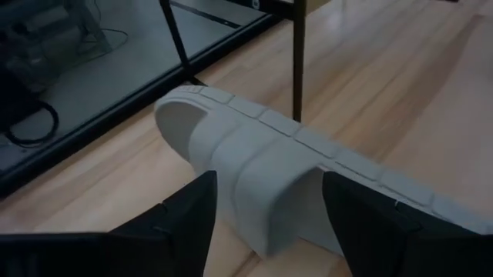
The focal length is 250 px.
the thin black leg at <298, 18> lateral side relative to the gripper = right
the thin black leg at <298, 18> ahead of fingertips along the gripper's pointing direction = 3.1 inches
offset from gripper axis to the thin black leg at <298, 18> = right: 0.9 inches / up: 3.0 inches
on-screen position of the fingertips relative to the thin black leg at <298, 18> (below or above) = below
